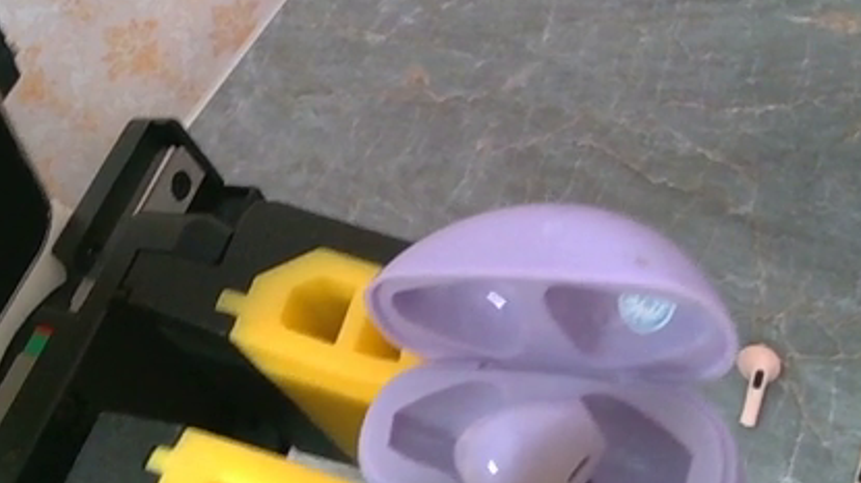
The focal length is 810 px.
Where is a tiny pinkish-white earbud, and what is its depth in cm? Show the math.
Pixel: (758, 361)
Edge pixels: (759, 345), (759, 409)
Apparent size = 409 - 345 = 64 px
Physical size ≈ 2.6 cm
Depth = focal length * physical size / apparent size = 810 * 2.6 / 64 = 32.9 cm
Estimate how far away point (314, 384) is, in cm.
12.4
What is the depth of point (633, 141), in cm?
41.1
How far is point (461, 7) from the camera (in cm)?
52.1
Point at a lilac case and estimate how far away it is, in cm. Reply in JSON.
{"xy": [532, 303], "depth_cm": 9.8}
